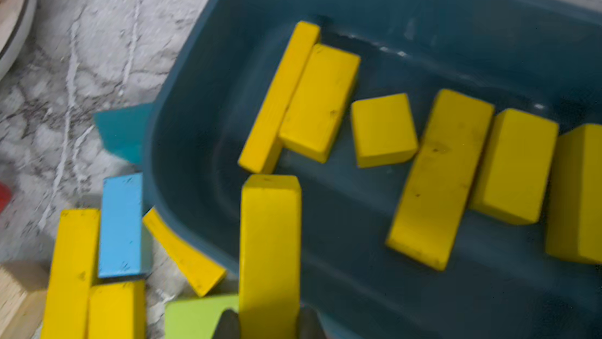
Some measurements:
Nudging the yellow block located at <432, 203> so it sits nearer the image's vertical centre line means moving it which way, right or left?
left
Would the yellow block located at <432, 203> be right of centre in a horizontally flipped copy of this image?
no
